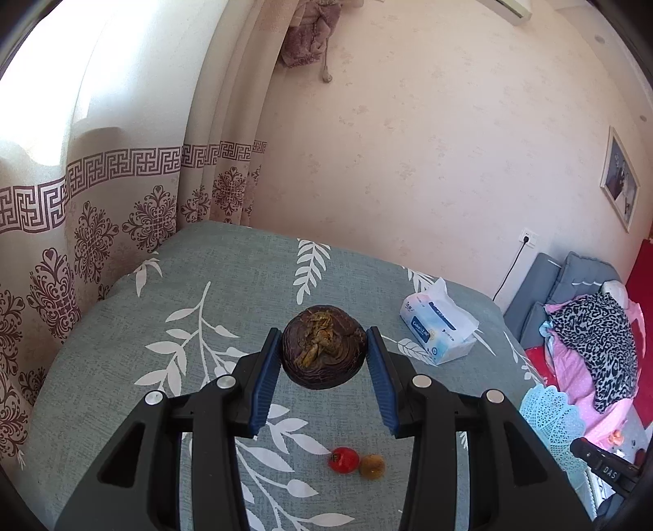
* **nearer item, the surface at <373, 474> vs the surface at <509, 209>:** the surface at <373, 474>
* **more distant: the surface at <324, 409> or the surface at <430, 397>:** the surface at <324, 409>
* **depth at the surface at <477, 133>:** 0.89m
* **camera depth of the surface at <278, 292>:** 0.39m
* **the surface at <449, 236> camera depth:** 1.15m
* **the surface at <449, 236> to the surface at <278, 292> straight line:** 1.06m
